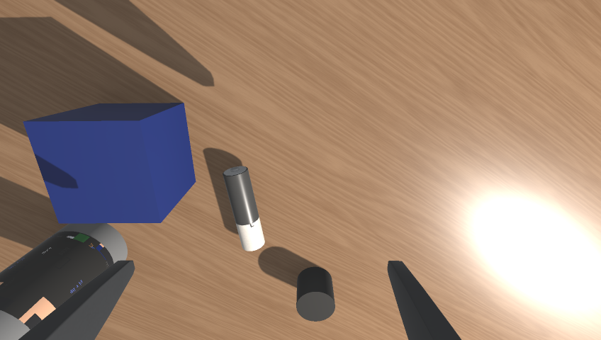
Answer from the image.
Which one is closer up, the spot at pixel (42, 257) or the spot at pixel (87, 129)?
the spot at pixel (87, 129)
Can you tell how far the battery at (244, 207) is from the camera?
about 16.8 centimetres
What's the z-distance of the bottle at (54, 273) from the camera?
about 14.7 centimetres
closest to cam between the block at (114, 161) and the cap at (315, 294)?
the block
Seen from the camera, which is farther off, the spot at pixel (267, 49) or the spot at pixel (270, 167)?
the spot at pixel (270, 167)
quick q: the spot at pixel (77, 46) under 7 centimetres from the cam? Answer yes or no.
no
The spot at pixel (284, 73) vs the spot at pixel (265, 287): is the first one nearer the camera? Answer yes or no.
yes
